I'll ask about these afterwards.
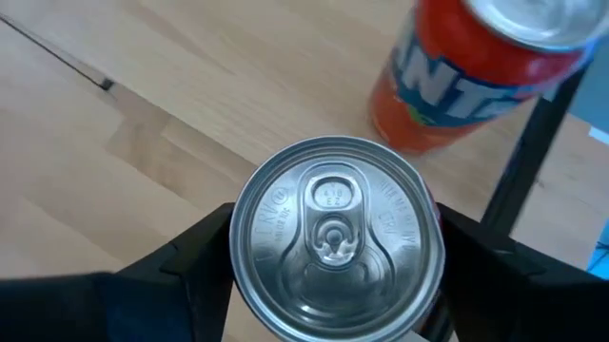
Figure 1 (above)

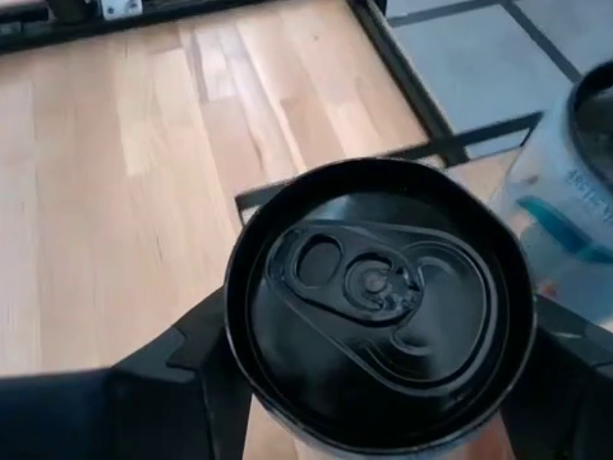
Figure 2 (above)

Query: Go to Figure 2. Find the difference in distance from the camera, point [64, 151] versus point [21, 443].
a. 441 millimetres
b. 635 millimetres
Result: a. 441 millimetres
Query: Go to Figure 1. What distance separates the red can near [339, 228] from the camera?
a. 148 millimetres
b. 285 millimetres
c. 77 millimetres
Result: c. 77 millimetres
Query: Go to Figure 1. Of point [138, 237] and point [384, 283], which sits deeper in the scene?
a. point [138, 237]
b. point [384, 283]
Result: a. point [138, 237]
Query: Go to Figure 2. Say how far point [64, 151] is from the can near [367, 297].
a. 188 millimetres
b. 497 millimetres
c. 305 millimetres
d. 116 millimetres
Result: b. 497 millimetres
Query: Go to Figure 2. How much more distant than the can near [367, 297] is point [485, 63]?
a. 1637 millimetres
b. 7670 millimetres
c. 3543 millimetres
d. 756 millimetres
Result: a. 1637 millimetres
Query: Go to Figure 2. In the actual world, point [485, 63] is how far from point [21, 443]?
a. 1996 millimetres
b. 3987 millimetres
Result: a. 1996 millimetres
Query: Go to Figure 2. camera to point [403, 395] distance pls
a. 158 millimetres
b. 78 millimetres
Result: b. 78 millimetres
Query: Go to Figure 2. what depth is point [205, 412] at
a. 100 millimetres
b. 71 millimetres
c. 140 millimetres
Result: b. 71 millimetres
